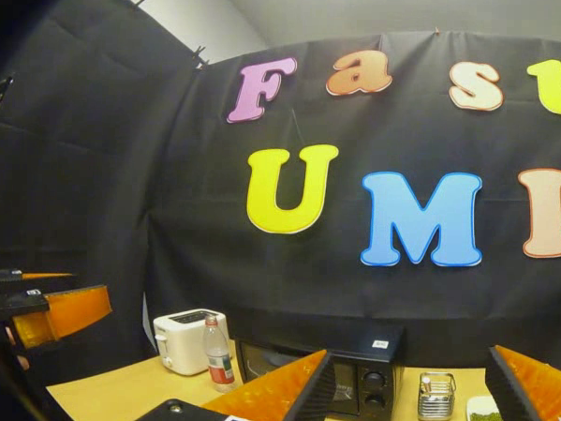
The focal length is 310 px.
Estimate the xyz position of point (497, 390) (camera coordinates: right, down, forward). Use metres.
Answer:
(0.084, 0.091, 0.083)

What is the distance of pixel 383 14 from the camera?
2.10 m

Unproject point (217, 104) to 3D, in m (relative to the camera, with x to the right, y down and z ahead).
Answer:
(-0.315, -0.512, 1.250)

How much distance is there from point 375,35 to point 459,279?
1.19 metres

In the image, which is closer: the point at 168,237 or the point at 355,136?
the point at 355,136

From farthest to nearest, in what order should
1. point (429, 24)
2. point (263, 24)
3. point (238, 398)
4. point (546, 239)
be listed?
1. point (263, 24)
2. point (429, 24)
3. point (546, 239)
4. point (238, 398)

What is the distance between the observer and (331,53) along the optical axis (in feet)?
3.69

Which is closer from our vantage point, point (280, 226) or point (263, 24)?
point (280, 226)

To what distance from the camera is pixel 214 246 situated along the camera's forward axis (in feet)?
3.52

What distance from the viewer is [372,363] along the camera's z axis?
0.44 meters

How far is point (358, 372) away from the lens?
454mm

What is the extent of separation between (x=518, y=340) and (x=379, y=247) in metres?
0.52

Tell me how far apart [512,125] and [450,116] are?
0.686 ft

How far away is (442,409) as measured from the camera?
0.41m

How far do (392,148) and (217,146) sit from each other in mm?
680

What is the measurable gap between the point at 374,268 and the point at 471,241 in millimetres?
294

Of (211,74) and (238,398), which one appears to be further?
(211,74)

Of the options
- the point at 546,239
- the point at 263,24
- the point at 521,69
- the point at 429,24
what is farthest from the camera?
the point at 263,24

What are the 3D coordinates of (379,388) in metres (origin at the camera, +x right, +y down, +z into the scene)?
(0.145, 0.362, 0.430)

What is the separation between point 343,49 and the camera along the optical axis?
111.2 cm

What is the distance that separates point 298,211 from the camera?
0.94m

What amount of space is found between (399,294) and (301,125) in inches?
28.44

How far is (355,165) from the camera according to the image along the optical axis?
0.90m
